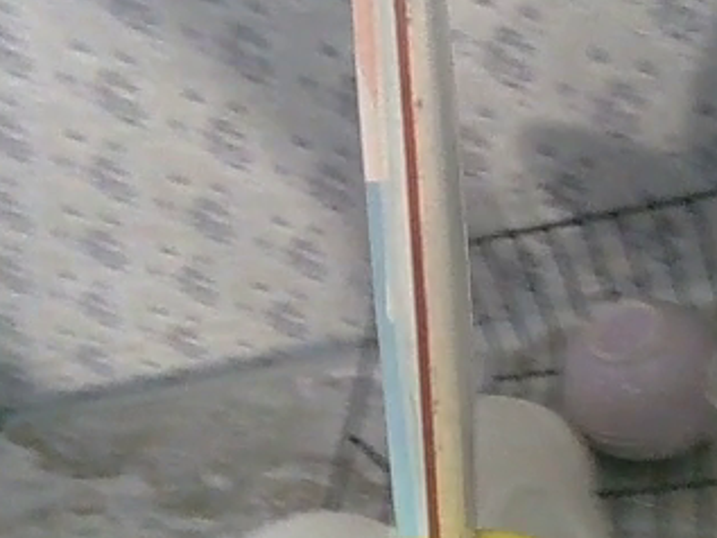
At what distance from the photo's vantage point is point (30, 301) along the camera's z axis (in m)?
0.88

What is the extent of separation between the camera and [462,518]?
2.84 inches

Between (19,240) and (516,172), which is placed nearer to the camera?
(516,172)

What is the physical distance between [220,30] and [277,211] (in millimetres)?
167

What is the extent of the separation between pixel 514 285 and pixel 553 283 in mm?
33

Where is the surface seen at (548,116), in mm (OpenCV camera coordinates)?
(136, -109, 620)

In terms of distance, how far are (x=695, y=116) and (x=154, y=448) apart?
1.841 ft

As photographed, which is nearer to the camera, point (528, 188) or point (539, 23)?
point (539, 23)

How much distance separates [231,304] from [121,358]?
0.544 feet

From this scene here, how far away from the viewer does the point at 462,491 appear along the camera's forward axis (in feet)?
0.23

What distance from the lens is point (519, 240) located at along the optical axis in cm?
70.7

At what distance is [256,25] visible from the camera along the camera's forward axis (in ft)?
2.02

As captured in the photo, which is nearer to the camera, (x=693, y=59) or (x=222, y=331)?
(x=693, y=59)

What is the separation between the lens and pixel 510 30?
0.58 m

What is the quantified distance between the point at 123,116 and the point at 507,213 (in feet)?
1.01

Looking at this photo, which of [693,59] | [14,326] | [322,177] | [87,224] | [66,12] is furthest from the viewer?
[14,326]

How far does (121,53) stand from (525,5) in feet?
0.97

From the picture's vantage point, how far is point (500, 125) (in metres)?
0.63

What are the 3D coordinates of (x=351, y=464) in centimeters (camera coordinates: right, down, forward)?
(-0.4, 15.6, 71.4)

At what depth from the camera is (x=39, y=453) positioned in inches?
36.40

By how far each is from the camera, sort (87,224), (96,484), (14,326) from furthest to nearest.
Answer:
(14,326)
(96,484)
(87,224)

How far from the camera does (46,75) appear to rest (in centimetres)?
68.3

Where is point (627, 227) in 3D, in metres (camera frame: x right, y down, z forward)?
(0.211, -0.033, 0.675)
